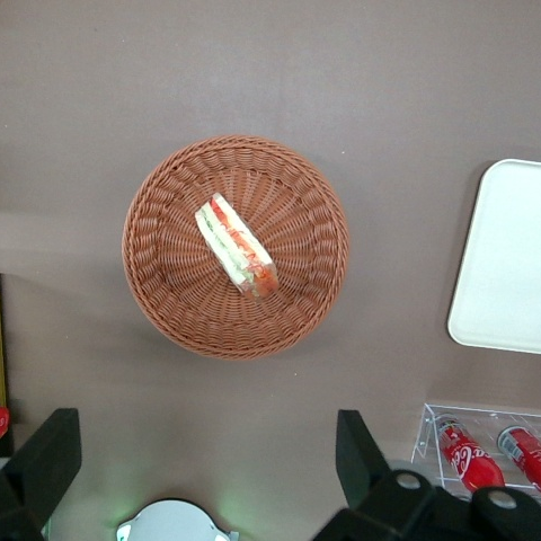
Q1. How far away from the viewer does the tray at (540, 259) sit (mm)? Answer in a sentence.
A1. Measured from the camera, the tray at (540, 259) is 611 mm away.

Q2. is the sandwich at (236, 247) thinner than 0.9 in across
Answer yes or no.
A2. no

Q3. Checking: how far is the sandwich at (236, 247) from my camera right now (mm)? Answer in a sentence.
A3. The sandwich at (236, 247) has a depth from the camera of 516 mm.

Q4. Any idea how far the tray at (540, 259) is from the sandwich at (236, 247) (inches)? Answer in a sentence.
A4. The real-world distance between the tray at (540, 259) and the sandwich at (236, 247) is approximately 17.2 in.

